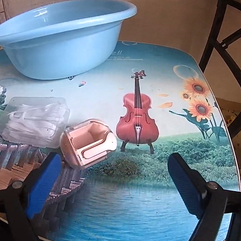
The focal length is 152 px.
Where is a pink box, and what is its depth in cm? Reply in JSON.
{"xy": [87, 146], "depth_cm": 12.1}
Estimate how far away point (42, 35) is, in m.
0.137
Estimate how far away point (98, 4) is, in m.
0.277
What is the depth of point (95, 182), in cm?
12.6
